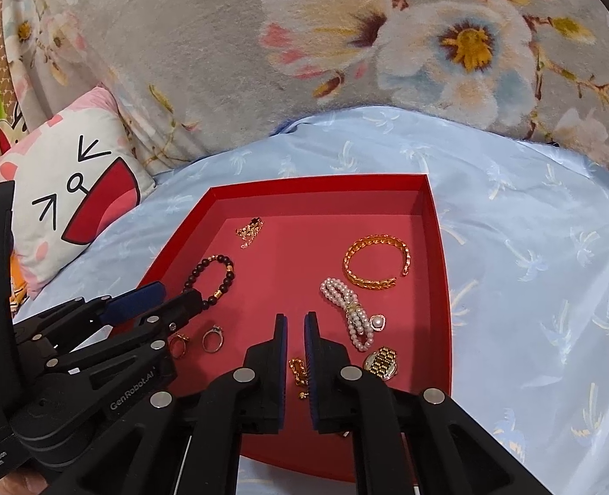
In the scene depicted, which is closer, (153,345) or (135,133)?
(153,345)

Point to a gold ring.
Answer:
(179, 340)

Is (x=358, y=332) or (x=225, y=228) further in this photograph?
(x=225, y=228)

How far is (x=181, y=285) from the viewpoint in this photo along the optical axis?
0.252m

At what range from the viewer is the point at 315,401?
7.0 cm

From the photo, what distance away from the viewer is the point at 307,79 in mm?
311

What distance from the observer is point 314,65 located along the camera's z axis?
0.291 meters

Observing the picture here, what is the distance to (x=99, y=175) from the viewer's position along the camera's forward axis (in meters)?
0.373

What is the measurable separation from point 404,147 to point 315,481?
32.5 centimetres

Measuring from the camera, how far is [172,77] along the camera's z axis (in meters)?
0.332

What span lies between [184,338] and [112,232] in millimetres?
306

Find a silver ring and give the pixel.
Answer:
(213,338)

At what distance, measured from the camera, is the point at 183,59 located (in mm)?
303

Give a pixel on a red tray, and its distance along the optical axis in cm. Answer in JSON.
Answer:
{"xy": [318, 182], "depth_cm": 26.1}

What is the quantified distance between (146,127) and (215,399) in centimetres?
56.6

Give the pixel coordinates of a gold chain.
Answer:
(299, 370)

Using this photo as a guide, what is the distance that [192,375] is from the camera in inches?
7.27

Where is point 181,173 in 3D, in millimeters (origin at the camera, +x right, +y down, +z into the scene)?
(-224, -137, 440)

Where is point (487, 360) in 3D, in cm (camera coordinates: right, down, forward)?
(12.9, 7.7, 14.2)

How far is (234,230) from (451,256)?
235mm
